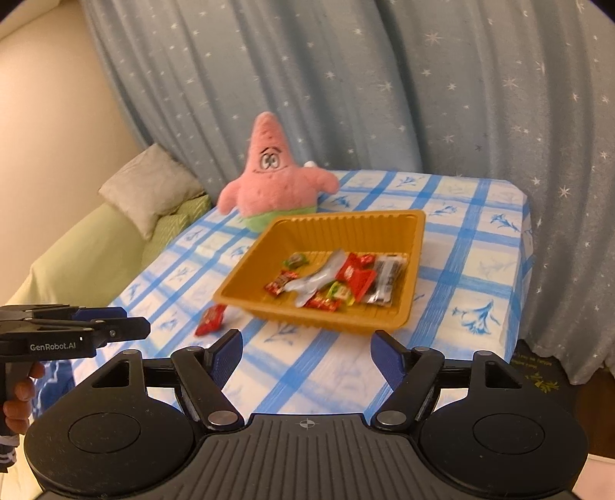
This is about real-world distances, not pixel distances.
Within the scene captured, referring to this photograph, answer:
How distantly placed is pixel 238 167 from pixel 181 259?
599mm

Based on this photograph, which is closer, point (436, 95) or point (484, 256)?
point (484, 256)

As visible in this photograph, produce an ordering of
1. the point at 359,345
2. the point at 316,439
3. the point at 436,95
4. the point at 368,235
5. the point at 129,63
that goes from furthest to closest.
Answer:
the point at 129,63 > the point at 436,95 > the point at 368,235 > the point at 359,345 > the point at 316,439

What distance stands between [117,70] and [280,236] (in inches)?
60.67

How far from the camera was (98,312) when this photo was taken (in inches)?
8.82

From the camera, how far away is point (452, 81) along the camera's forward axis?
1.612ft

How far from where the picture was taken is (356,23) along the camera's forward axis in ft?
1.432

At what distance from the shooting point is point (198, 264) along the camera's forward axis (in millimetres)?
636

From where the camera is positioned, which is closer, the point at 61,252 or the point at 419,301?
the point at 419,301

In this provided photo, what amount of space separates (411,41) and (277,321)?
0.653 m

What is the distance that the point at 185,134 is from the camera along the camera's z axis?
120.0cm

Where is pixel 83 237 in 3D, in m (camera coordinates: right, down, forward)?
(-1.143, -0.148, 1.149)

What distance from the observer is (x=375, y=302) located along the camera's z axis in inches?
14.56

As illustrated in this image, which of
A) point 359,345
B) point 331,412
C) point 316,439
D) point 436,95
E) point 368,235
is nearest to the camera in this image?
point 316,439

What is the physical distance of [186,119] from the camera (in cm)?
113.7

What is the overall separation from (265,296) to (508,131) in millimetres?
609

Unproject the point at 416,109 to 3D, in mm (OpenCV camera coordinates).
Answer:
(268, -383, 593)

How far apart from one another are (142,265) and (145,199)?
330 millimetres

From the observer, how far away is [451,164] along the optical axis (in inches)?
25.25

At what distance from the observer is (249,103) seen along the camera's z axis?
33.30 inches

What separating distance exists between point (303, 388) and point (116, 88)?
1.772m

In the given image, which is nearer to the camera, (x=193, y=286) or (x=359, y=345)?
(x=359, y=345)

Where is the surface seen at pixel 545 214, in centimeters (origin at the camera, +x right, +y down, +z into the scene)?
(58.4, -12.8, 51.6)
